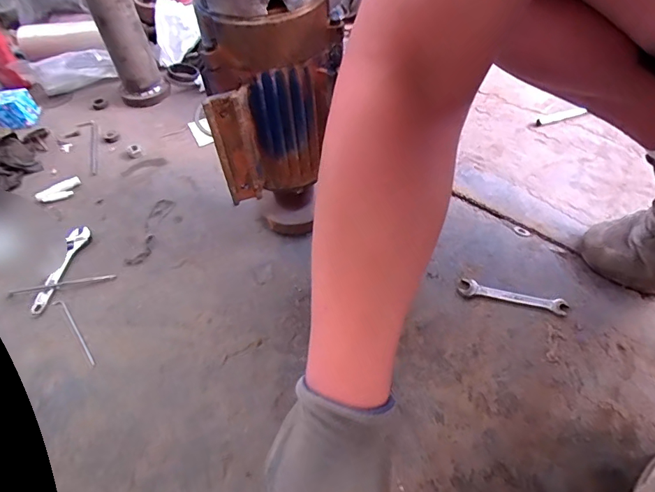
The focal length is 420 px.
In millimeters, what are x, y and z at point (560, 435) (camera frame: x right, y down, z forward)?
(248, 202, 452)

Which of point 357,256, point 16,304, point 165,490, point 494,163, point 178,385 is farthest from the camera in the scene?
point 494,163

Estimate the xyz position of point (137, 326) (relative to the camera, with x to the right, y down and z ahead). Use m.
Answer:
(-0.250, 0.106, 0.559)

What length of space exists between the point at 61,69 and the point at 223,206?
0.573 meters

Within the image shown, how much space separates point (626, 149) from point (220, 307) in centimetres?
73.5

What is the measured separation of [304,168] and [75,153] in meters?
0.526

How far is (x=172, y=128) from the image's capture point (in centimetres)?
83.3

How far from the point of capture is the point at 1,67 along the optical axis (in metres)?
0.955

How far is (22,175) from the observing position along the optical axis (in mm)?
752

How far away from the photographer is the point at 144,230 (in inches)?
26.01

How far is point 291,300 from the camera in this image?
0.567m

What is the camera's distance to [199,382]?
501mm

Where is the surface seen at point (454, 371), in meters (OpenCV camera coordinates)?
(0.150, 0.147, 0.499)

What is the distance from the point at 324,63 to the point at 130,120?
1.845 feet

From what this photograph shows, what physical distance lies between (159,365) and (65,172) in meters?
0.455

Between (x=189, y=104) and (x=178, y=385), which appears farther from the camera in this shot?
(x=189, y=104)

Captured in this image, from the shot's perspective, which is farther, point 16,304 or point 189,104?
point 189,104

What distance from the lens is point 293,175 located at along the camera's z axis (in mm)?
527

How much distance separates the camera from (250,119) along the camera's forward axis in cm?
44.4

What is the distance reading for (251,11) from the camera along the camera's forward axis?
1.217 ft

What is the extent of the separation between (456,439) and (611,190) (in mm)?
492

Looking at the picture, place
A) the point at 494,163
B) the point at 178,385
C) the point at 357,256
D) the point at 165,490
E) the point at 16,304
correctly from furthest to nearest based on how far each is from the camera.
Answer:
the point at 494,163
the point at 16,304
the point at 178,385
the point at 165,490
the point at 357,256

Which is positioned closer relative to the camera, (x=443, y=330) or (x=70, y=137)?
(x=443, y=330)
